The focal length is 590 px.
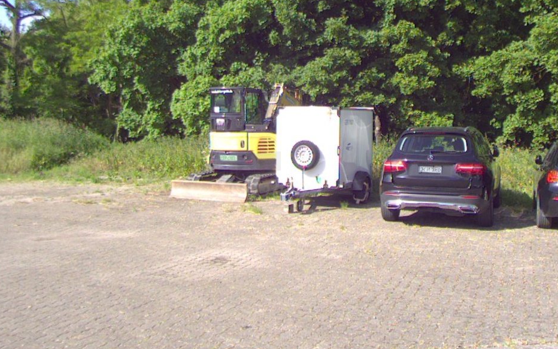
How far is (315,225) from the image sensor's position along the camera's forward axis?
9.63 m

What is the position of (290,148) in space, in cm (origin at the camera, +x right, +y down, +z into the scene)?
(25, -50, 1188)

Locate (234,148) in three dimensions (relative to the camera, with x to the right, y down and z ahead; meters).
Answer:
(-1.04, -0.59, 13.93)

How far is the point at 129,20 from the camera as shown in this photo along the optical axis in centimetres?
2605

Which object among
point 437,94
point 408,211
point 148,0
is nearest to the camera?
point 408,211

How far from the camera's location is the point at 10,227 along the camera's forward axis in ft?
31.7

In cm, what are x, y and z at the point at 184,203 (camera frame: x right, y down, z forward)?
(-191, 54, 1203)

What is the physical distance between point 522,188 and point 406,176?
16.2ft

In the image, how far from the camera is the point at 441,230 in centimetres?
909

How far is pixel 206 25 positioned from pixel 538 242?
1969 cm

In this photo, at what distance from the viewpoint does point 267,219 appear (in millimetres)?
10188

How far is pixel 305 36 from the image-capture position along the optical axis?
2318 cm

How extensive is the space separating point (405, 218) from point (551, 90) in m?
14.0

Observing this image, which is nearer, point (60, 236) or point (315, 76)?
point (60, 236)

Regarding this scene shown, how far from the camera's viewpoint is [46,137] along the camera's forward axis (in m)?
20.3

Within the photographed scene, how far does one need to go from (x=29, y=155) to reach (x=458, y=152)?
48.3 feet

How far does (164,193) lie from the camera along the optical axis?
44.8 feet

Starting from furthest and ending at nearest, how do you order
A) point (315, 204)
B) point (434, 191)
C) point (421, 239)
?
point (315, 204) > point (434, 191) > point (421, 239)

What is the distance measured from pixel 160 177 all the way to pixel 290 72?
8.28m

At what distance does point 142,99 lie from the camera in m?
29.6

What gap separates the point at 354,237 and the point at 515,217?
11.7ft

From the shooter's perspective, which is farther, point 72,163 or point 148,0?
point 148,0

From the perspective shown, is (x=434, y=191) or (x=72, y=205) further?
(x=72, y=205)
